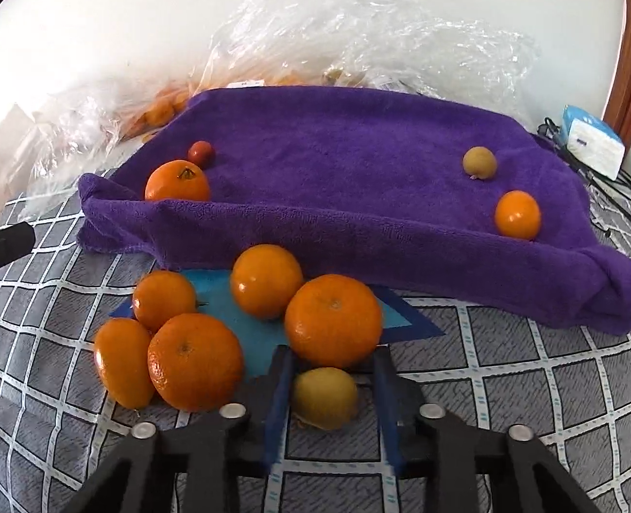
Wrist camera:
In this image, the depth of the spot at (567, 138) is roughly 27 cm.
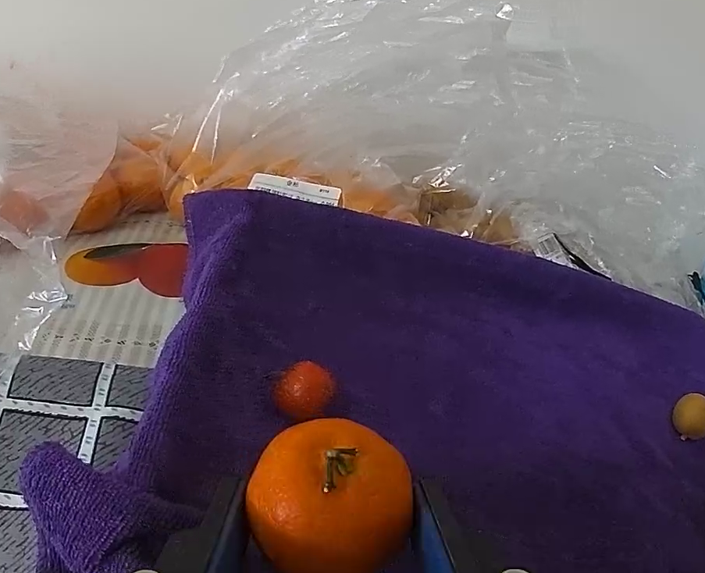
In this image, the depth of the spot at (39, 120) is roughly 24 cm.
